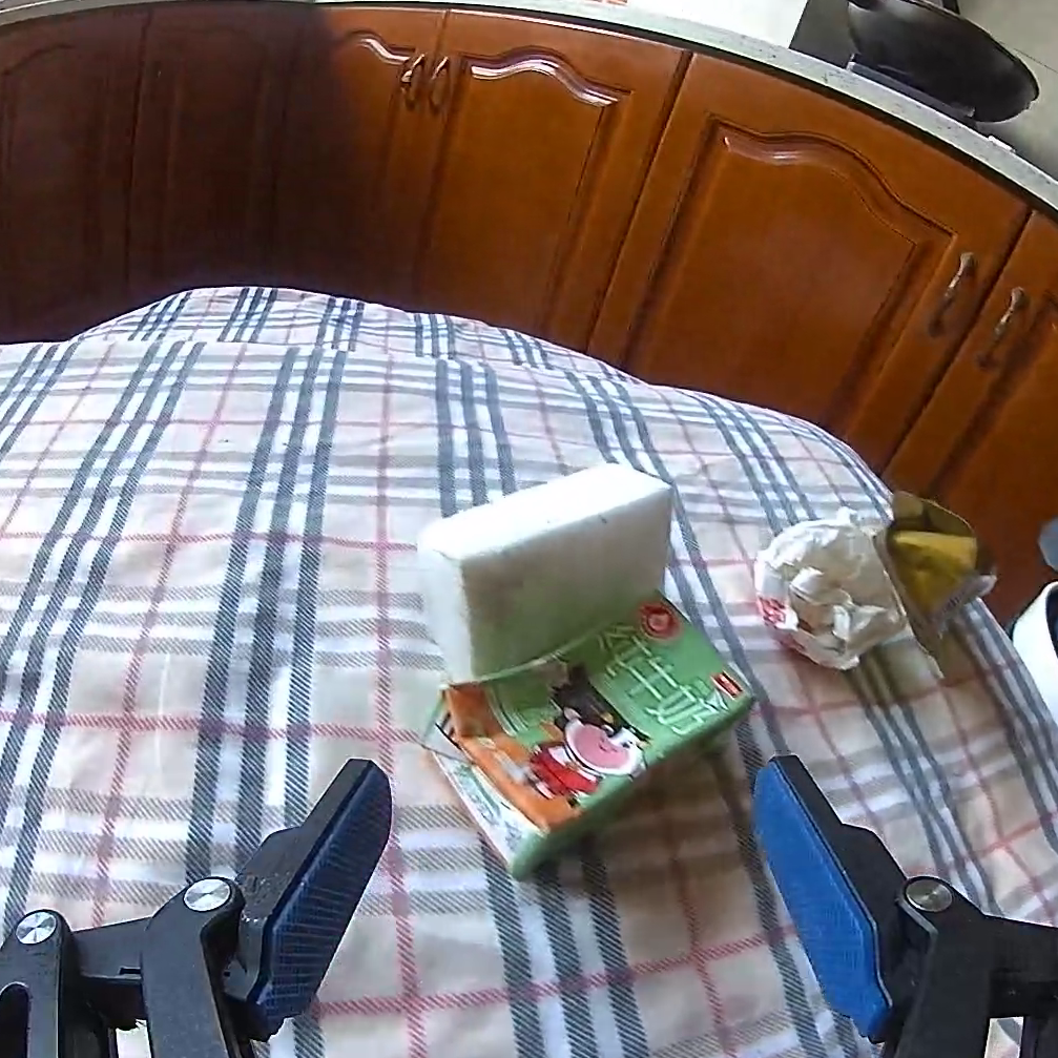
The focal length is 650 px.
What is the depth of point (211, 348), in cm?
27.9
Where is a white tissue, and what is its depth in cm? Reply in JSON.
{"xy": [828, 595], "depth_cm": 23.3}
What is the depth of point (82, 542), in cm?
18.5
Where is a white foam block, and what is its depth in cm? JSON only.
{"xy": [524, 571], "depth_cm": 17.3}
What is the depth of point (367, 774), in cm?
10.5
